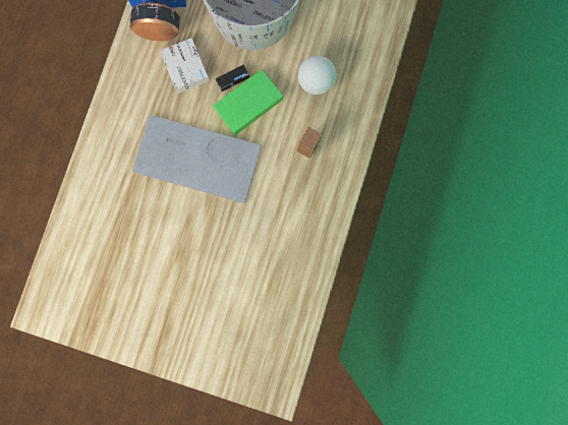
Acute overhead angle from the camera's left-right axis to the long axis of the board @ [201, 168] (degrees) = 15 degrees
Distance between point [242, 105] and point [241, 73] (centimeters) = 6.2 cm
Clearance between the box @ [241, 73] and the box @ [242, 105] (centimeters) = 0.7 cm
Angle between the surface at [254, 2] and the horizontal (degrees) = 0 degrees
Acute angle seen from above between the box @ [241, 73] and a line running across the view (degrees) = 27 degrees
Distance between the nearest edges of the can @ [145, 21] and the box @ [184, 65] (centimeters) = 1.2 cm
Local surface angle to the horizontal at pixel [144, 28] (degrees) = 90 degrees
